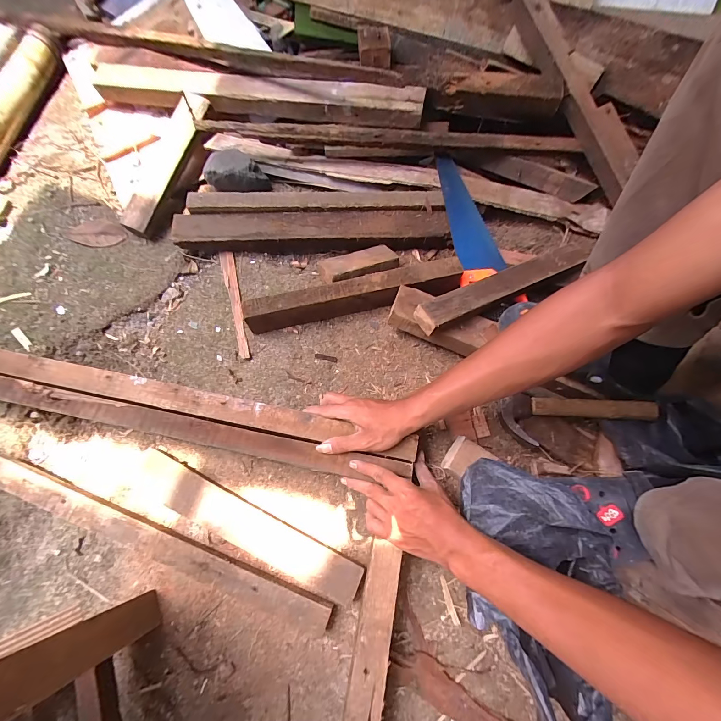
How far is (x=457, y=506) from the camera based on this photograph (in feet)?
1.568

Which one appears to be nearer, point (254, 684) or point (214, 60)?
point (254, 684)

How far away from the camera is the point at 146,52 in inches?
28.04

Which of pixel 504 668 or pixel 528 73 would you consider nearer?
pixel 504 668

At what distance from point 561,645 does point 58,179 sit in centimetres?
115.3

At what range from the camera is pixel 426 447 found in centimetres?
51.2

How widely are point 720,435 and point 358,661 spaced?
538mm

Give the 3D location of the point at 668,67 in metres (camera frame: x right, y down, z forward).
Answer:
(0.642, -0.612, 0.668)

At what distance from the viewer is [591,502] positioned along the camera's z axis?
15.94 inches

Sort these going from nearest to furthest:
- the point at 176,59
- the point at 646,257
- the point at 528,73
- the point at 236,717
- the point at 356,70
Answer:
the point at 646,257
the point at 236,717
the point at 356,70
the point at 528,73
the point at 176,59

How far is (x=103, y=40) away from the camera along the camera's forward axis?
777 mm

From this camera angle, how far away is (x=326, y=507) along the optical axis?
47.1cm

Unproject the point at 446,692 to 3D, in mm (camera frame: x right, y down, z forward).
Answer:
(105, 409, 394)

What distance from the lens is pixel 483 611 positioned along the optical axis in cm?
36.1

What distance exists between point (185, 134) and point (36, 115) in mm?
511

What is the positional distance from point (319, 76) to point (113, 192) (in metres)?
0.508

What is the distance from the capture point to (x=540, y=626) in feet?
0.903

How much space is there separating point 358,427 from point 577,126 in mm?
739

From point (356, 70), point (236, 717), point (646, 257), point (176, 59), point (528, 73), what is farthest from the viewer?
point (176, 59)

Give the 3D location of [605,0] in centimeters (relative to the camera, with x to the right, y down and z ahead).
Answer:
(51.8, -76.1, 67.6)

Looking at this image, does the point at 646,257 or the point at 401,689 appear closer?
the point at 646,257

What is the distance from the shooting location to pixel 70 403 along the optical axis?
18.26 inches

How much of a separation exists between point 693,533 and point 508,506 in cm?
15.4
